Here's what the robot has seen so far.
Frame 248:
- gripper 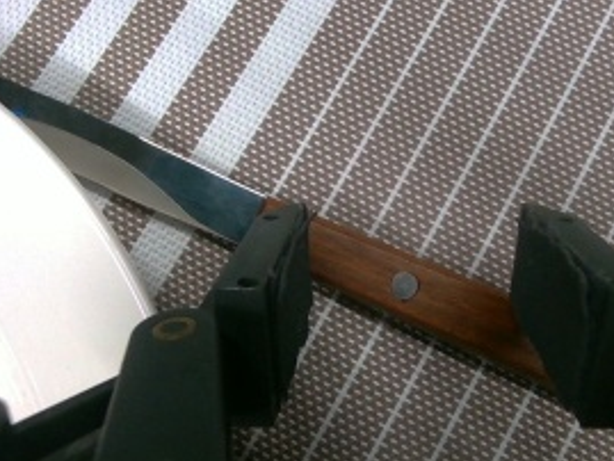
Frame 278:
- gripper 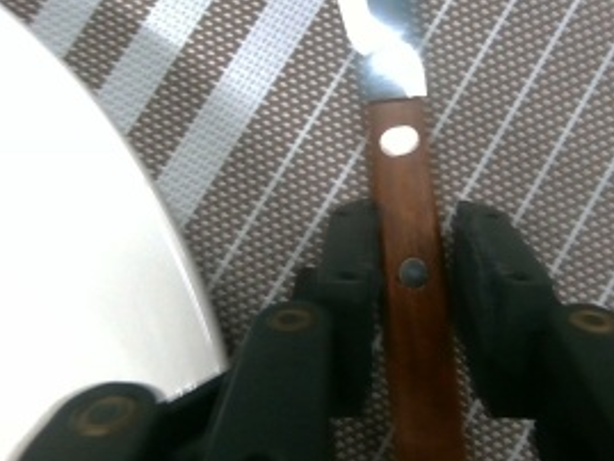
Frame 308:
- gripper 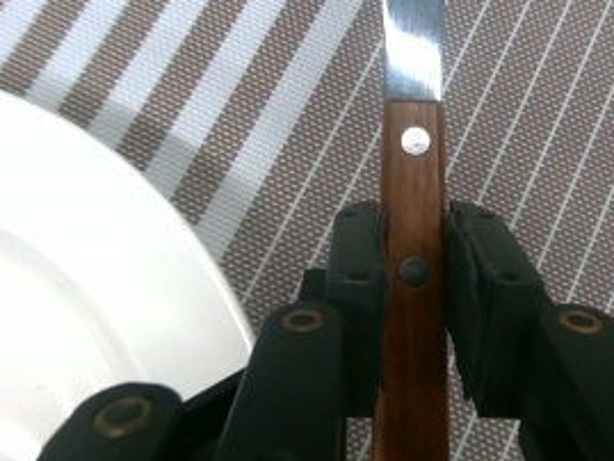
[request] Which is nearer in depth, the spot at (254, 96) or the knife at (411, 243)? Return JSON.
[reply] {"result": "knife at (411, 243)"}
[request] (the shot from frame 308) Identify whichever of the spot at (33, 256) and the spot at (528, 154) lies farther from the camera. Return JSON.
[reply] {"result": "spot at (528, 154)"}
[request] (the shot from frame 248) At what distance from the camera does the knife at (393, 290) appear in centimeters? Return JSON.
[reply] {"result_cm": 11}
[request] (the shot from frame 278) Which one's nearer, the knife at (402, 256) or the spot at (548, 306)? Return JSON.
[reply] {"result": "spot at (548, 306)"}
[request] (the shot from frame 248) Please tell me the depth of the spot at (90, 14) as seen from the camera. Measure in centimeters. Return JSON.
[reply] {"result_cm": 14}
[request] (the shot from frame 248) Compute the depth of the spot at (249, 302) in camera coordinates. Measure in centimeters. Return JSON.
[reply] {"result_cm": 7}
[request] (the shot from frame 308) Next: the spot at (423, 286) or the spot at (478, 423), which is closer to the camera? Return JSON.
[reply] {"result": "spot at (423, 286)"}
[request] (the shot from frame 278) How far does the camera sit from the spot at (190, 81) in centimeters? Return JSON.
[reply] {"result_cm": 12}
